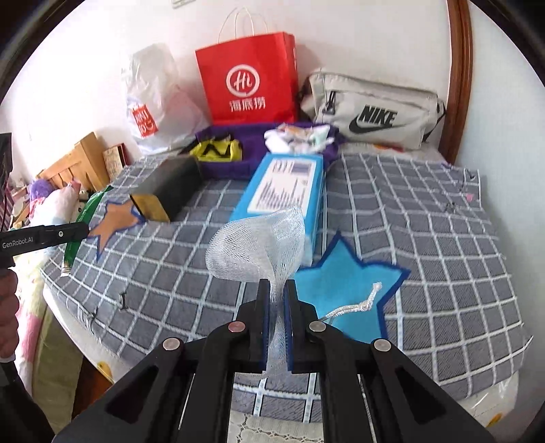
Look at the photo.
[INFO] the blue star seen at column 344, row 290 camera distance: 8.1 inches
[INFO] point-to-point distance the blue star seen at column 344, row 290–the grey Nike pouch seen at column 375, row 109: 16.1 inches
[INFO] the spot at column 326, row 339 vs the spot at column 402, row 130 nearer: The spot at column 326, row 339
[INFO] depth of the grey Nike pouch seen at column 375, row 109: 14.9 inches
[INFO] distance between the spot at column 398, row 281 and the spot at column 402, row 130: 15.2 inches
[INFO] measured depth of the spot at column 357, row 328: 6.9 inches
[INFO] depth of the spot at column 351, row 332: 6.8 inches
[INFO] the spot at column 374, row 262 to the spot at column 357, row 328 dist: 3.1 inches
